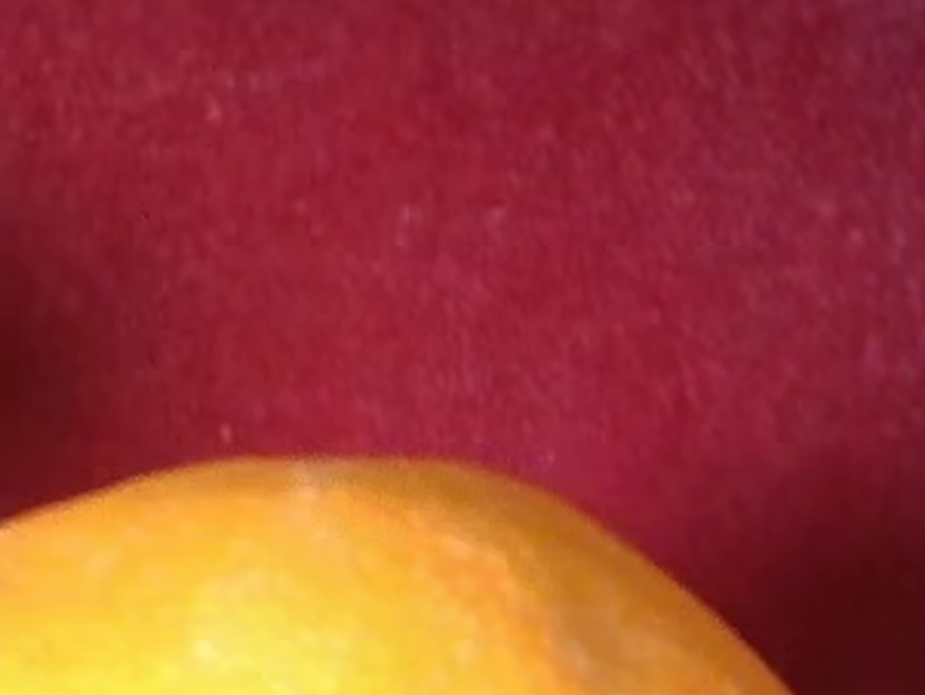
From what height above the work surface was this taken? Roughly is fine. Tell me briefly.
It's 23 cm up.
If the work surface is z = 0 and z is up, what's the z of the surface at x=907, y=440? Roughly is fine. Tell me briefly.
Its height is 0 cm.
